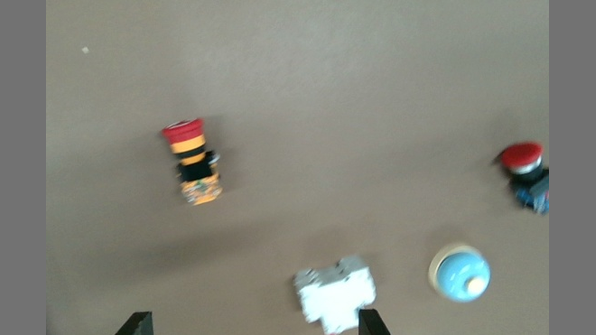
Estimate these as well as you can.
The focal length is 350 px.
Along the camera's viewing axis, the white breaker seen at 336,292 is 370 mm out.
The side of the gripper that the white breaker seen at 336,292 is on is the right.
